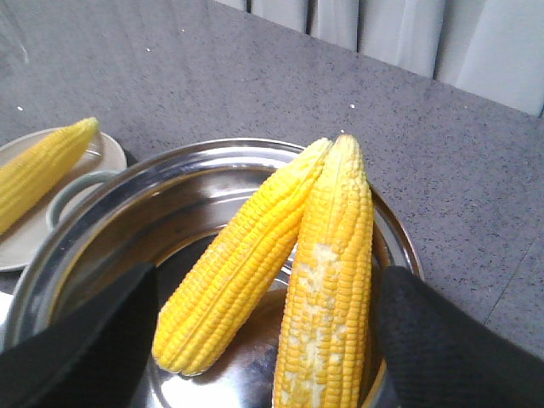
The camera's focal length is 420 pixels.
### Would the gripper's fingertips pass the corn on a forward move of 0.2 m?
1) Yes 2) No
1)

### Which horizontal direction in the frame leads the corn to the cream plate at (23, 238)?
1) left 2) right
1)

### Does a forward move of 0.6 m take the gripper's fingertips past the cream plate at (23, 238)?
1) Yes 2) No
1)

### Determine whether the cream plate at (23, 238) is down or up from the corn in the image.
1) down 2) up
2)

